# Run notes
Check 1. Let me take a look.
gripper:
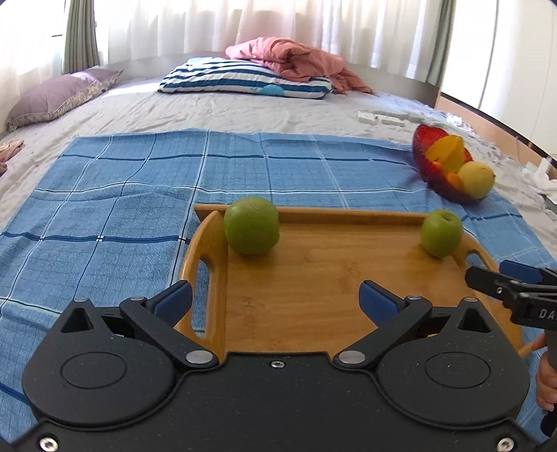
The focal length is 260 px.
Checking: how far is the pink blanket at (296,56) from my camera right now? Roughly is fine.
0.85m.

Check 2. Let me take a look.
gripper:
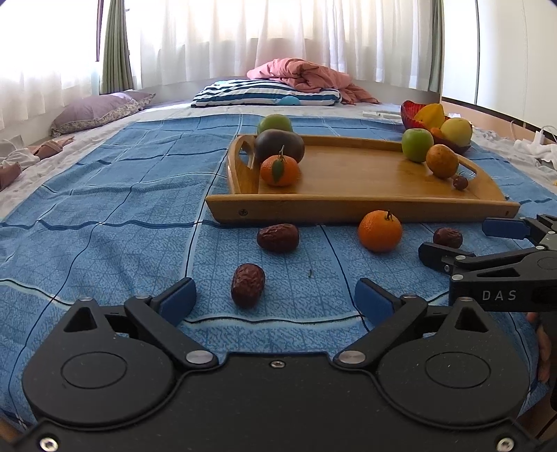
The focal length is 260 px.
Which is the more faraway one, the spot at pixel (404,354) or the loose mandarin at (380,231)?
The loose mandarin at (380,231).

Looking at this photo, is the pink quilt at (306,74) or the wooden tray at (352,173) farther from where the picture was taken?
The pink quilt.

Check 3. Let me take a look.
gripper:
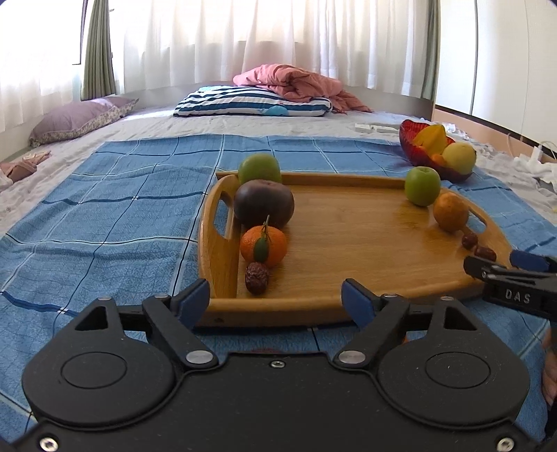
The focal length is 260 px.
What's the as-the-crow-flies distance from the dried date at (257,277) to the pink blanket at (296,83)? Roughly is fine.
1.05m.

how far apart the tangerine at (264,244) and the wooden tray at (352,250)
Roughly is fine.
0.10m.

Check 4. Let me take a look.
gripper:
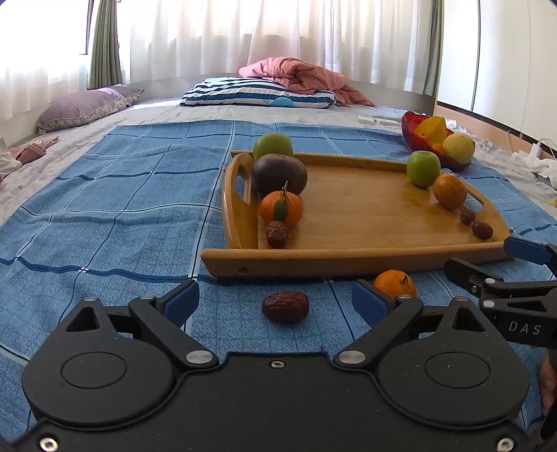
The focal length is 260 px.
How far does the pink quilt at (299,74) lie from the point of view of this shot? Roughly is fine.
1.02m.

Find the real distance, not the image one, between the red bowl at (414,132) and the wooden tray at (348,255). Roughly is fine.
0.53m.

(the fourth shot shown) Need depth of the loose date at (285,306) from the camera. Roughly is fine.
0.16m.

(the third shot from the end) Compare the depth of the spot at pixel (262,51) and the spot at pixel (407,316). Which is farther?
The spot at pixel (262,51).

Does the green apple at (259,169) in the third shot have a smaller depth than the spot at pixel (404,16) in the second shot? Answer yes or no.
Yes.

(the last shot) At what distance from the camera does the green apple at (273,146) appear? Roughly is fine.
0.33m.

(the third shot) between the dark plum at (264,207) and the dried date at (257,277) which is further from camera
The dark plum.

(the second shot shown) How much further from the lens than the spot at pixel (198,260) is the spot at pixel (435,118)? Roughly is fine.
0.36m.

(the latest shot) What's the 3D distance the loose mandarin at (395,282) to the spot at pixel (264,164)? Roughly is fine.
0.18m.

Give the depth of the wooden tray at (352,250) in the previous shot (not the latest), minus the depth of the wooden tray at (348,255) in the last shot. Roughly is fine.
0.06m.

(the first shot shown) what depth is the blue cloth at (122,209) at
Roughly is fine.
0.29m.

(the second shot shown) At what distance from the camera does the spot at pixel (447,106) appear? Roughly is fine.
1.38m.

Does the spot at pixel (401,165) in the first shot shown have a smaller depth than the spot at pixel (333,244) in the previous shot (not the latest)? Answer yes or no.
No.

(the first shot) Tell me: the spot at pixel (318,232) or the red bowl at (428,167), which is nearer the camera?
The spot at pixel (318,232).

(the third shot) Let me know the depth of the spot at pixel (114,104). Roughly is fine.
1.14m.

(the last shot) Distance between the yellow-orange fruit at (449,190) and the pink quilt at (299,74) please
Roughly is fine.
0.96m.

